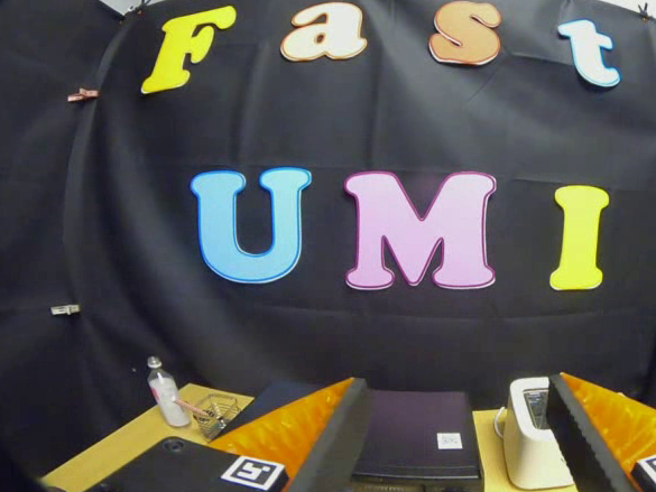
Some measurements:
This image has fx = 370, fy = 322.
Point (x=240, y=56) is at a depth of 85.6 centimeters.
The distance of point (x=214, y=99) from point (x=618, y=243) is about 115.4 centimeters.
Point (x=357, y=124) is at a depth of 82.5 centimeters.
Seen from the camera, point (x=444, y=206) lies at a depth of 80.4 centimeters.
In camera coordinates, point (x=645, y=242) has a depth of 71.6 centimeters.
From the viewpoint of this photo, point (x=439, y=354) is 81.4 centimeters away.
